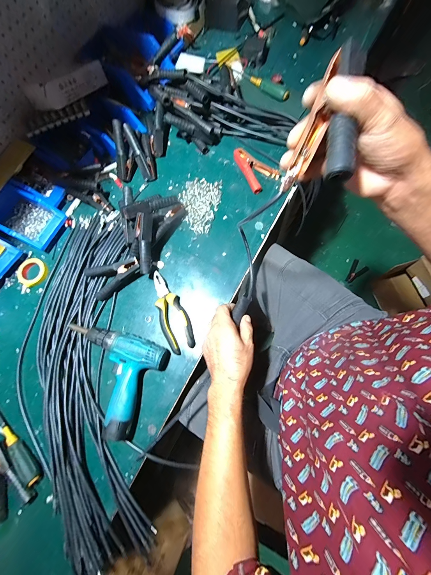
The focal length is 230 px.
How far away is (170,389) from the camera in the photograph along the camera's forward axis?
502mm

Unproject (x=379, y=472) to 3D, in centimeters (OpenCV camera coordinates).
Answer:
(13.6, 15.3, 19.1)

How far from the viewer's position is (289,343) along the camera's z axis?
49.0cm

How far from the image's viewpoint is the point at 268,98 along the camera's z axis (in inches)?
27.01

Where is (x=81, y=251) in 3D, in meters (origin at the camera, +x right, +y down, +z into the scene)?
(-0.351, -0.095, 0.600)

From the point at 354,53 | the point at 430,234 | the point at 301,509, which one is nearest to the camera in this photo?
the point at 354,53

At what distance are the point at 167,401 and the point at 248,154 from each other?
2.117ft

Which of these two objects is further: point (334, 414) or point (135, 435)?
point (135, 435)

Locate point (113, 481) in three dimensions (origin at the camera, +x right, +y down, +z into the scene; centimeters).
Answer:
(-20.4, 38.8, 45.8)

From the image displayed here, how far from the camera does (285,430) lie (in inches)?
13.16

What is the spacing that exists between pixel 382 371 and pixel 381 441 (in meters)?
0.077

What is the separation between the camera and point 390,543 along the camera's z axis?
0.498 feet

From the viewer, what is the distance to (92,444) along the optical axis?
0.479 m

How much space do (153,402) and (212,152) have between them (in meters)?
0.674

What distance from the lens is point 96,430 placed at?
48.6 centimetres

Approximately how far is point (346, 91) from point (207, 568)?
48.8 centimetres

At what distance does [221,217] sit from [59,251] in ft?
1.463

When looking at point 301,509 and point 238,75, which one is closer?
point 301,509

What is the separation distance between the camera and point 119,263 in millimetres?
547

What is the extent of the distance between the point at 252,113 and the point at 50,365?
0.822 m

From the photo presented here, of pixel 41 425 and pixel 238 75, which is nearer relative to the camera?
pixel 41 425

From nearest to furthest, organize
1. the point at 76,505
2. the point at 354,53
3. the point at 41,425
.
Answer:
the point at 354,53 < the point at 76,505 < the point at 41,425

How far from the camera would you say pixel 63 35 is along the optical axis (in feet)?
2.038
